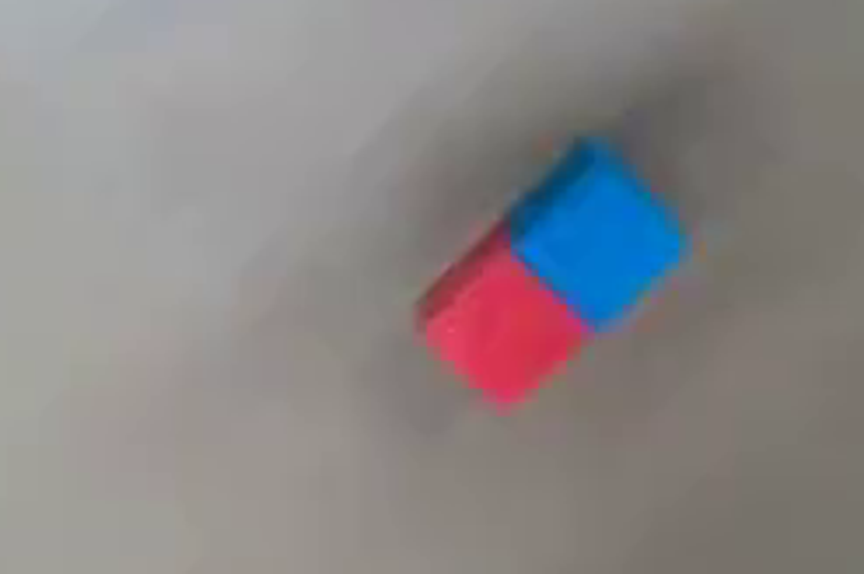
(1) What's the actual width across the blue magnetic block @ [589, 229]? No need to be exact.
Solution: 4 cm.
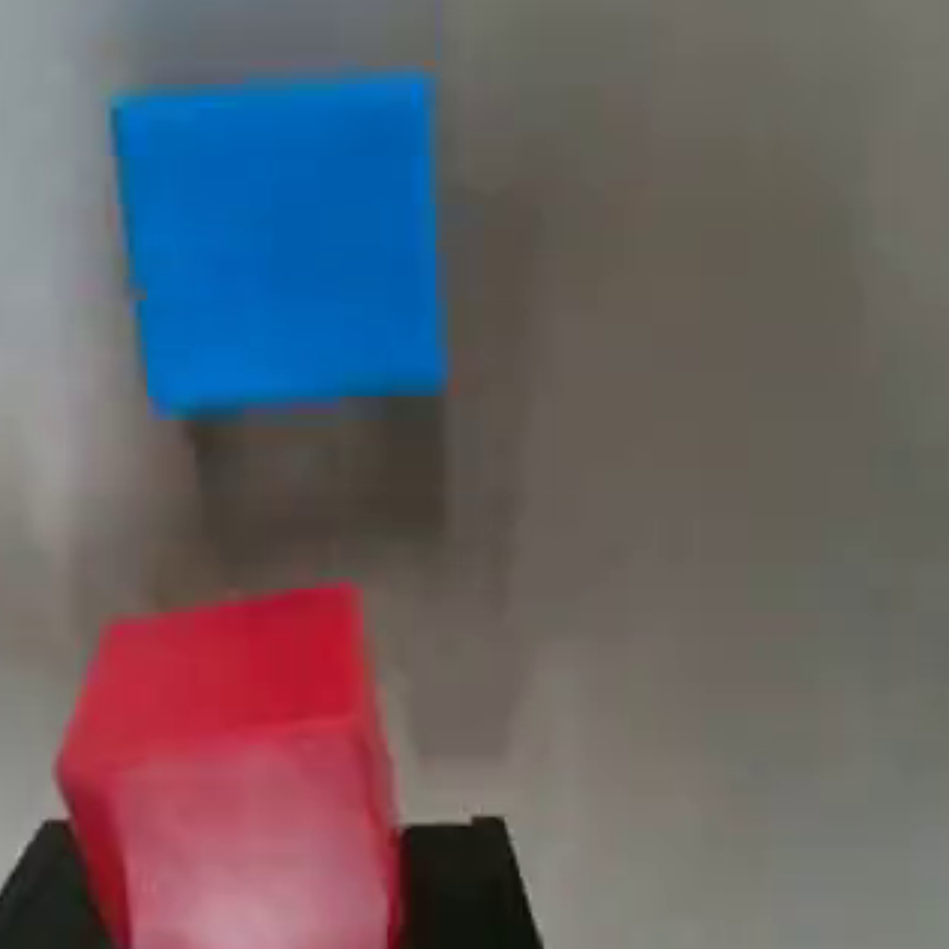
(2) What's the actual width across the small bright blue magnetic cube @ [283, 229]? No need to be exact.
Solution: 3 cm.
